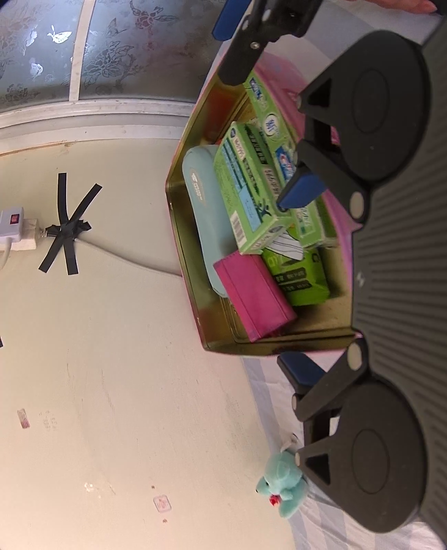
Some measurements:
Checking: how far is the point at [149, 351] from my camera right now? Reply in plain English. 36.7 cm or so.
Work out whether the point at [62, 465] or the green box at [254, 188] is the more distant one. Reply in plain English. The point at [62, 465] is deeper.
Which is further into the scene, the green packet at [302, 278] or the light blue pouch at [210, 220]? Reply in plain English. That's the light blue pouch.
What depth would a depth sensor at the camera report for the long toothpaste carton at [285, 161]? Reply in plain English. It's roughly 18.6 cm from the lens.
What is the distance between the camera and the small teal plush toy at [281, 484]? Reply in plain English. Around 25.1 cm.
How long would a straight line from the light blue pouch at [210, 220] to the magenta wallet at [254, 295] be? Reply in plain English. About 12.0 cm apart.
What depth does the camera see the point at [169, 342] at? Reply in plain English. Approximately 38.4 cm.
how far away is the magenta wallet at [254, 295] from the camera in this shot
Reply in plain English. Maybe 24.9 cm.
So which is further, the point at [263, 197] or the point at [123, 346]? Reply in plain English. the point at [123, 346]
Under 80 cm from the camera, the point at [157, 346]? yes
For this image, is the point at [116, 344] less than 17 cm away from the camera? no
